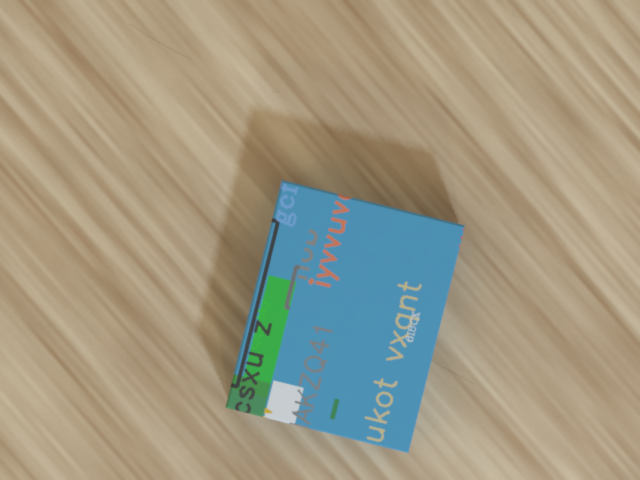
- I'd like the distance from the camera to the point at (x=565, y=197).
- The camera is 66.5 cm from the point at (x=565, y=197).
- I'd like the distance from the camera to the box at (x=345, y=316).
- The camera is 64.0 cm from the box at (x=345, y=316).
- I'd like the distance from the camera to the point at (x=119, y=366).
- The camera is 66.6 cm from the point at (x=119, y=366).
